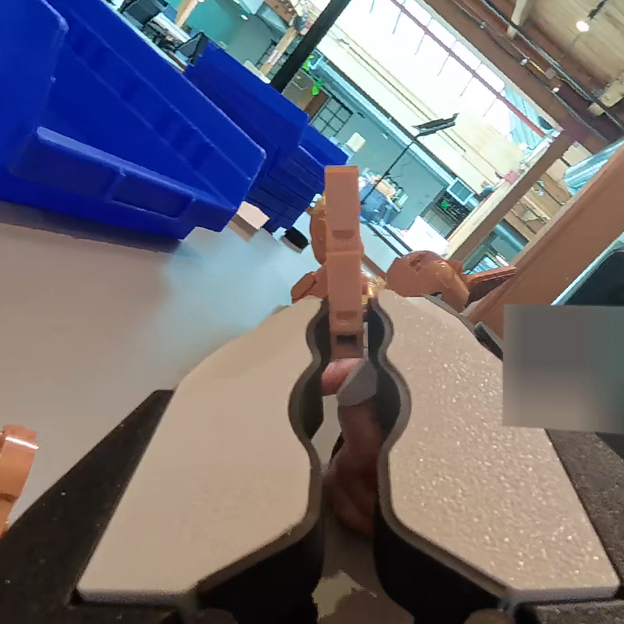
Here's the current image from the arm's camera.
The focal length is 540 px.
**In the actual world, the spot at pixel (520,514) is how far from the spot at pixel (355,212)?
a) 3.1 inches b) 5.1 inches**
a

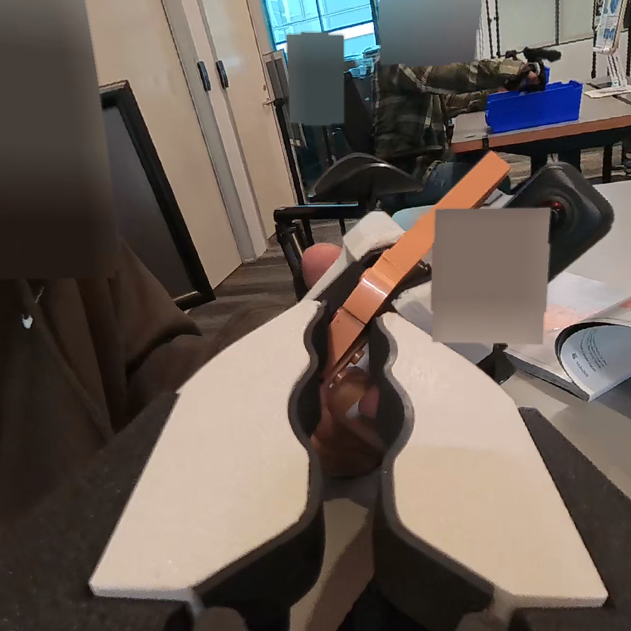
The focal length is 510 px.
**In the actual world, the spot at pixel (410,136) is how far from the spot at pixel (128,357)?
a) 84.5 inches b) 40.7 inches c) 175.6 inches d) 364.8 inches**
a

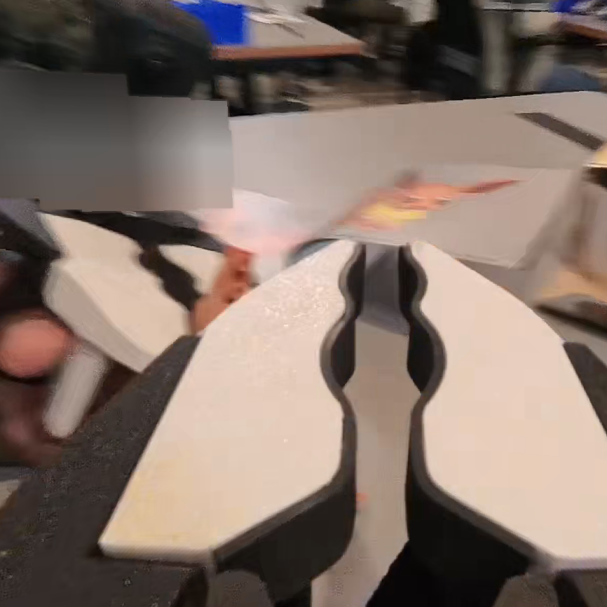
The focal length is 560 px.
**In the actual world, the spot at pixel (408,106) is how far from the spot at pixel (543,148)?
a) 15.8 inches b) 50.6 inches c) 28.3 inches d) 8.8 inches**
d

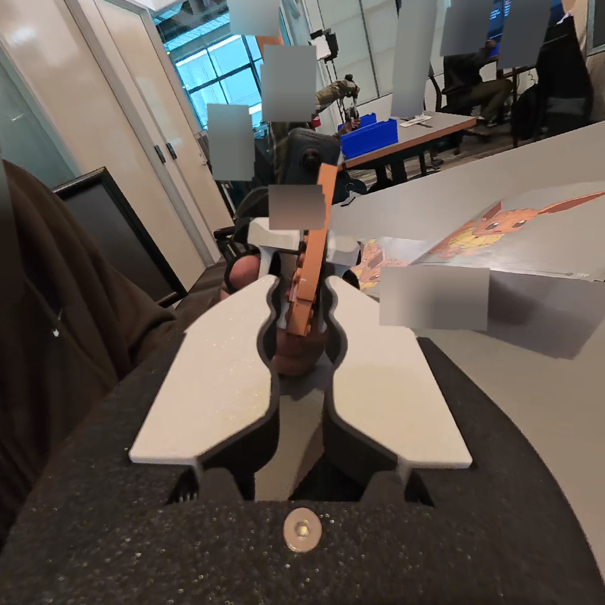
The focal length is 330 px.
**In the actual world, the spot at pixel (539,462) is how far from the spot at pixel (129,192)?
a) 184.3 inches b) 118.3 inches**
b

